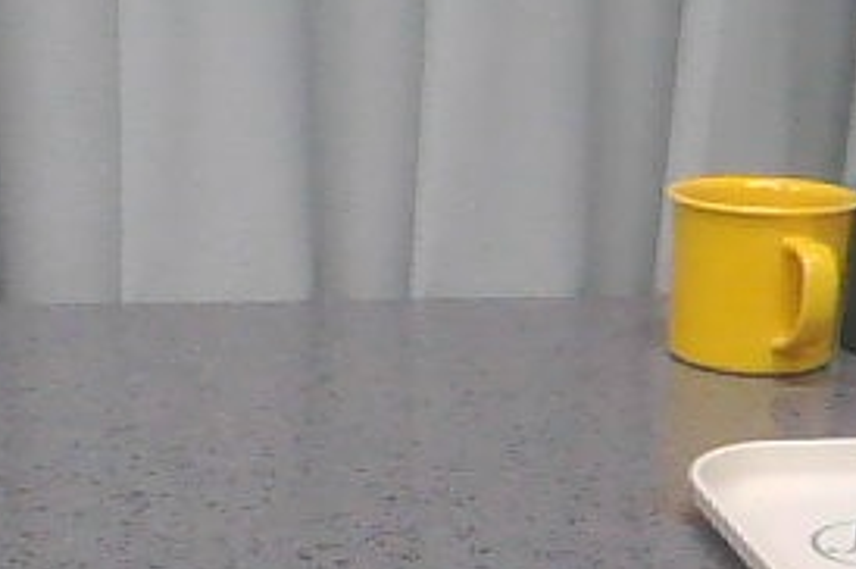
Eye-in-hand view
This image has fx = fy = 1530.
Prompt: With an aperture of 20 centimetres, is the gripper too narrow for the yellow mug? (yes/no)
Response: no

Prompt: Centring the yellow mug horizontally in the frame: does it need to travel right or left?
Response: left

